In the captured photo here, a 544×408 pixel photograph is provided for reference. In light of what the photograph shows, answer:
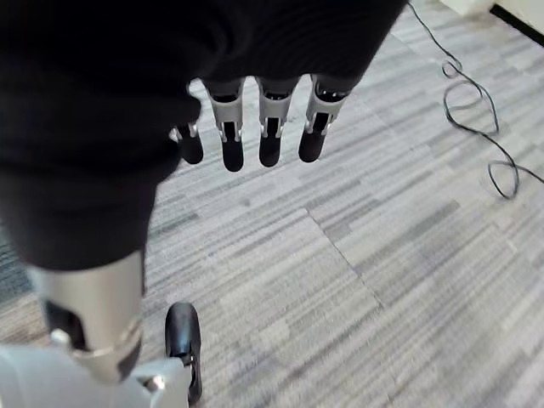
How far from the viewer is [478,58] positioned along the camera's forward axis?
1.19 metres

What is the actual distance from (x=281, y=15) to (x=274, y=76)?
0.055 ft

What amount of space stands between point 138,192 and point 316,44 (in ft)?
0.21

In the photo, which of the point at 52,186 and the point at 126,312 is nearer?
the point at 52,186

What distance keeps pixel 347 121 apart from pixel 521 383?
33.03 inches

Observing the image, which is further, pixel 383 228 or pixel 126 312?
pixel 383 228

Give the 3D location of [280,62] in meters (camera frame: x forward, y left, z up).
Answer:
(0.077, -0.004, 0.046)

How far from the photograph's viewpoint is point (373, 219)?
75.7cm

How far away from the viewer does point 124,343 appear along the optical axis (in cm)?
13.1

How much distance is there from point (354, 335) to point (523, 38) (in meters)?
1.77

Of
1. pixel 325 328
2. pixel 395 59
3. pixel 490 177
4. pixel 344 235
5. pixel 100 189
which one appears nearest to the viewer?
pixel 100 189

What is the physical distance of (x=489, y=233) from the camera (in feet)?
2.56

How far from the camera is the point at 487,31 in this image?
130.7 cm

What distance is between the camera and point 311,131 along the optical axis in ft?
0.49

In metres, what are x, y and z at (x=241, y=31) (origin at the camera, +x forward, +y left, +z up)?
(0.065, 0.006, 0.046)

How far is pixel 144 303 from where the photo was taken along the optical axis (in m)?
0.59

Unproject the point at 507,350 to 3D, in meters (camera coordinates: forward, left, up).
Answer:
(0.635, -0.578, -0.316)

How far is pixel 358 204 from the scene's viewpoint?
77.3 centimetres

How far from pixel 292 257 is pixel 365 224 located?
237 millimetres

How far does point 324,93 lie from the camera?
118 mm

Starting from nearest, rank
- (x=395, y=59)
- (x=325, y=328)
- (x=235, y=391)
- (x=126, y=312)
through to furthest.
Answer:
(x=126, y=312), (x=235, y=391), (x=325, y=328), (x=395, y=59)

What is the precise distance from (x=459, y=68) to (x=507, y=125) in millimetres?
325

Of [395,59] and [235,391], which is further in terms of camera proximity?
[395,59]
